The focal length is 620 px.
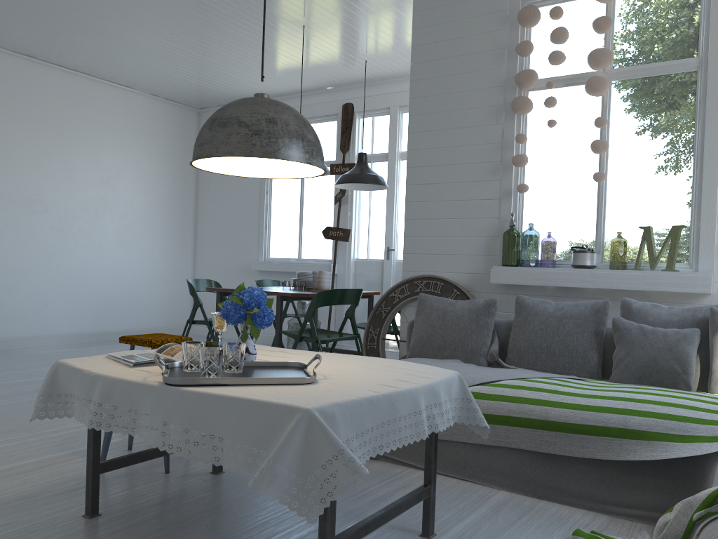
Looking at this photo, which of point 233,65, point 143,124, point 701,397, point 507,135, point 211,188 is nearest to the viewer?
point 701,397

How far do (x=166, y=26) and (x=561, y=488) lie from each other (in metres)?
5.98

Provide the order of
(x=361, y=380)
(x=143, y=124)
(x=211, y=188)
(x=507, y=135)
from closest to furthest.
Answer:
1. (x=361, y=380)
2. (x=507, y=135)
3. (x=143, y=124)
4. (x=211, y=188)

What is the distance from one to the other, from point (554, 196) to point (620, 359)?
149 cm

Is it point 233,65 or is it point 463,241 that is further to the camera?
point 233,65

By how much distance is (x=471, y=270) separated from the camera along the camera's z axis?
5023 millimetres

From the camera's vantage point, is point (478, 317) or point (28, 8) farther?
point (28, 8)

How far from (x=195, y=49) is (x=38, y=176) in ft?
8.78

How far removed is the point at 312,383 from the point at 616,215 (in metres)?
3.05

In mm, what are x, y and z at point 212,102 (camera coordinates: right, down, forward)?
(-2295, -2778, 9712)

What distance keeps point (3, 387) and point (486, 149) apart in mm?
4648

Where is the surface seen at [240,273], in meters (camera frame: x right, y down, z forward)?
(-1.83, -0.12, 9.64)

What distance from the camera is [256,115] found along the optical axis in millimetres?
2531

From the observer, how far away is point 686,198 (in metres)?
4.24

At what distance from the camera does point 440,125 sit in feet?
17.0

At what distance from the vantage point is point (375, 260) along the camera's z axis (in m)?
8.35

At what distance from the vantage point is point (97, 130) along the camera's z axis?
8668 millimetres

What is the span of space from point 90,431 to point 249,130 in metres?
1.51

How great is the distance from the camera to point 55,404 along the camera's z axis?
2.64 meters

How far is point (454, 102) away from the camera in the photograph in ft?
16.8

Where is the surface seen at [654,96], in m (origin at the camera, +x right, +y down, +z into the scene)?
(2.07, -1.29, 4.35)

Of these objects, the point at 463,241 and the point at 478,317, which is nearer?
the point at 478,317

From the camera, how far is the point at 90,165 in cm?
860
